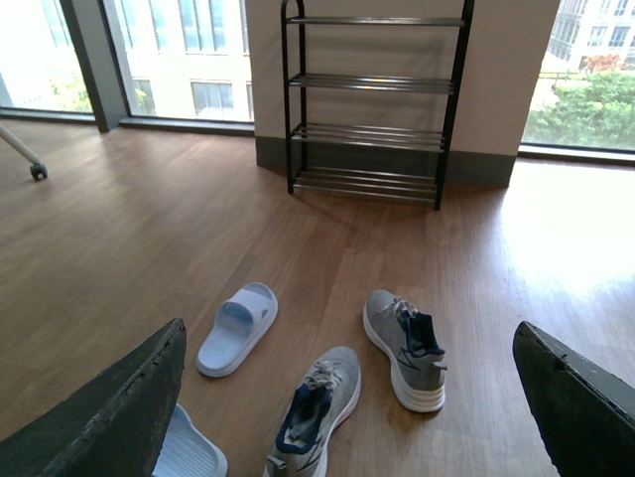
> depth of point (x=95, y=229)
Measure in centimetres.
About 116.0 cm from the camera.
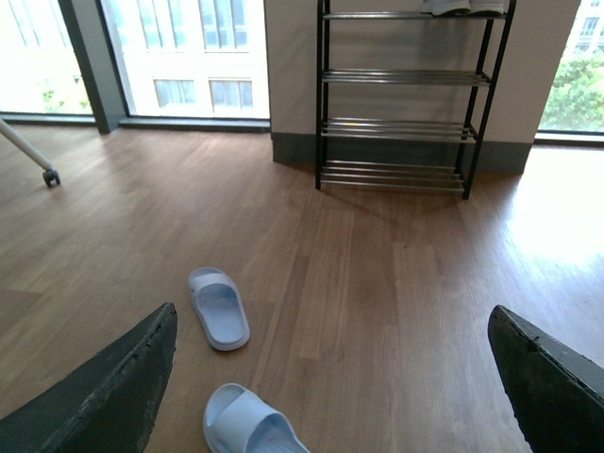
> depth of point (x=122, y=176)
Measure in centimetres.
About 136.5 cm from the camera.
